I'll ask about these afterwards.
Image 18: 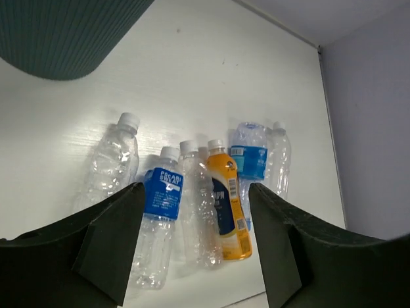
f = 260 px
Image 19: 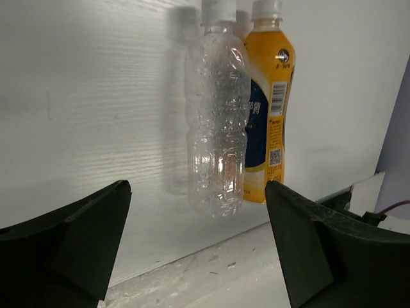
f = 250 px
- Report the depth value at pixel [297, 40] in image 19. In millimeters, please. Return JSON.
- {"answer_mm": 332}
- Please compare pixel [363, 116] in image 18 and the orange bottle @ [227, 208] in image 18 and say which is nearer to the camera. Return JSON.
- {"answer": "orange bottle @ [227, 208] in image 18"}
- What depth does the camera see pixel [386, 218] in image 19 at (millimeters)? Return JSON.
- {"answer_mm": 399}
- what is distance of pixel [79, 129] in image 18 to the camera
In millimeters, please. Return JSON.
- {"answer_mm": 375}
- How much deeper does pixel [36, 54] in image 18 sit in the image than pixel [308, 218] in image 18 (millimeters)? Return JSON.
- {"answer_mm": 208}
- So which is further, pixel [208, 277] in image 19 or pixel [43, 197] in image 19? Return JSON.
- {"answer": "pixel [208, 277] in image 19"}
